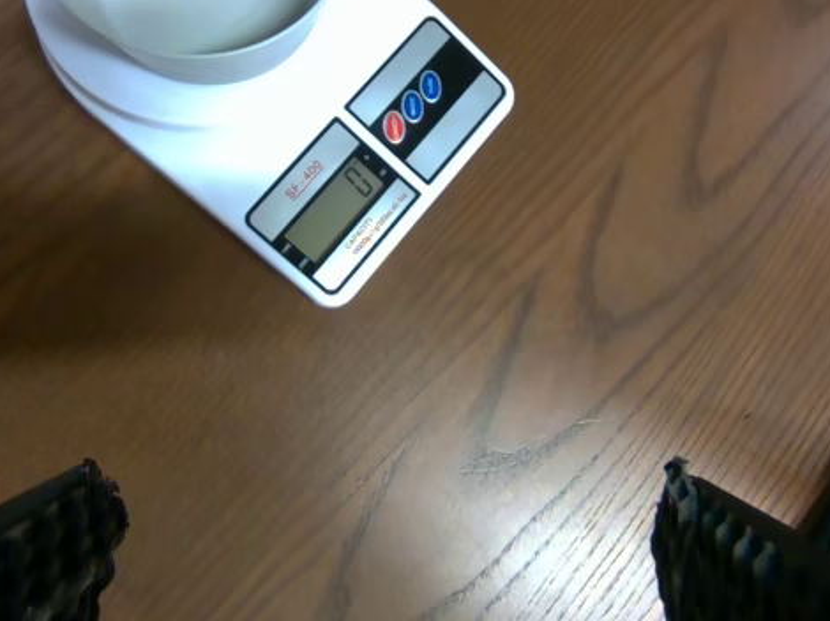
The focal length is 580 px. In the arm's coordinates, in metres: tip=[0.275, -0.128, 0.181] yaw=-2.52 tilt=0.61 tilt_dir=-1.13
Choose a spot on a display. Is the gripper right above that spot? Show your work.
Display: pixel (324, 223)
Where the gripper would land: (341, 426)
Error right in the image ≈ -0.011 m
Error up in the image ≈ 0.095 m
Image right, in the arm's axes = (cos(yaw), sin(yaw)) = (cos(-2.52), sin(-2.52)) = (-0.813, -0.582)
Image up, in the arm's axes = (-sin(yaw), cos(yaw)) = (0.582, -0.813)
Move = error right × image right + error up × image up = -0.011 × (-0.813, -0.582) + 0.095 × (0.582, -0.813) = (0.064, -0.071) m
Target = tip + move = (0.275, -0.128) + (0.064, -0.071) = (0.339, -0.199) m
Distance to move = √(0.064² + (-0.071)²) = 0.096 m
Lined up (within 0.02 m)? 0.096 ≥ 0.02, so no
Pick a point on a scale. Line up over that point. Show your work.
Scale: pixel (315, 152)
Where the gripper would land: (341, 426)
Error right in the image ≈ -0.016 m
Error up in the image ≈ 0.128 m
Image right, in the arm's axes = (cos(yaw), sin(yaw)) = (cos(-2.52), sin(-2.52)) = (-0.813, -0.582)
Image up, in the arm's axes = (-sin(yaw), cos(yaw)) = (0.582, -0.813)
Move = error right × image right + error up × image up = -0.016 × (-0.813, -0.582) + 0.128 × (0.582, -0.813) = (0.088, -0.095) m
Target = tip + move = (0.275, -0.128) + (0.088, -0.095) = (0.363, -0.223) m
Distance to move = √(0.088² + (-0.095)²) = 0.129 m
Lined up before moving (within 0.02 m)? 0.129 ≥ 0.02, so no
